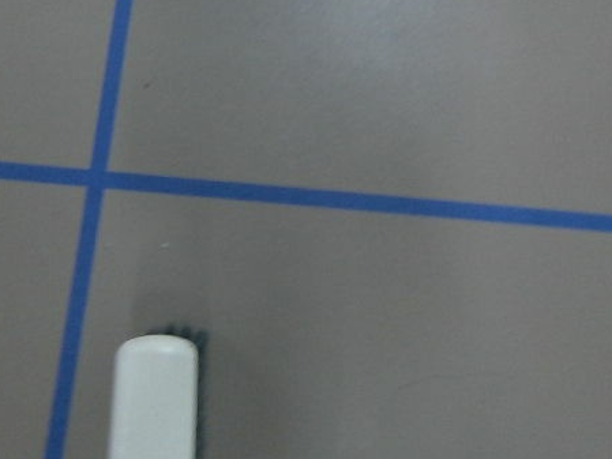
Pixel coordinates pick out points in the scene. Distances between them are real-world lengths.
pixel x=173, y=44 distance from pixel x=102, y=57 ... 4.2 centimeters
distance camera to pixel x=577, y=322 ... 35.5 centimeters
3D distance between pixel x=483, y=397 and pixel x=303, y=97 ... 19.6 centimeters
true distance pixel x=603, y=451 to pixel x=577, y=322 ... 7.1 centimeters
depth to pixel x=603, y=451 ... 35.0 centimeters
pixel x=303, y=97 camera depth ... 36.2 centimeters
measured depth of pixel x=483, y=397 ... 35.2 centimeters
